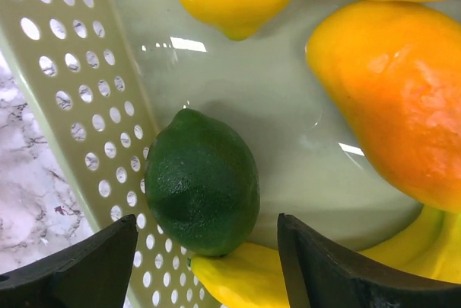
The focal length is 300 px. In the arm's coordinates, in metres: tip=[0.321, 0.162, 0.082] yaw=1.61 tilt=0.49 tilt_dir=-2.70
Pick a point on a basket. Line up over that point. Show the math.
Basket: pixel (66, 50)
Going straight down, the gripper lands at: (211, 215)
Offset right in the image ≈ -0.067 m
Offset up in the image ≈ 0.080 m
Image right, in the arm's axes = (cos(yaw), sin(yaw)) = (cos(1.61), sin(1.61)) = (-0.039, 0.999)
Image up, in the arm's axes = (-sin(yaw), cos(yaw)) = (-0.999, -0.039)
Move = offset right × image right + offset up × image up = -0.067 × (-0.039, 0.999) + 0.080 × (-0.999, -0.039) = (-0.077, -0.070) m
Goal = tip + move = (0.321, 0.162) + (-0.077, -0.070) = (0.244, 0.092) m
Distance to move = √((-0.077)² + (-0.070)²) = 0.104 m
Lined up to begin with (within 0.02 m)? 0.104 ≥ 0.02, so no
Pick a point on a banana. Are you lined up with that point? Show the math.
Banana: pixel (404, 247)
Going straight down, the gripper lands at: (211, 215)
Offset right in the image ≈ 0.109 m
Offset up in the image ≈ -0.030 m
Image right, in the arm's axes = (cos(yaw), sin(yaw)) = (cos(1.61), sin(1.61)) = (-0.039, 0.999)
Image up, in the arm's axes = (-sin(yaw), cos(yaw)) = (-0.999, -0.039)
Move = offset right × image right + offset up × image up = 0.109 × (-0.039, 0.999) + (-0.030) × (-0.999, -0.039) = (0.026, 0.110) m
Goal = tip + move = (0.321, 0.162) + (0.026, 0.110) = (0.347, 0.272) m
Distance to move = √(0.026² + 0.110²) = 0.113 m
Lined up (within 0.02 m)? 0.113 ≥ 0.02, so no
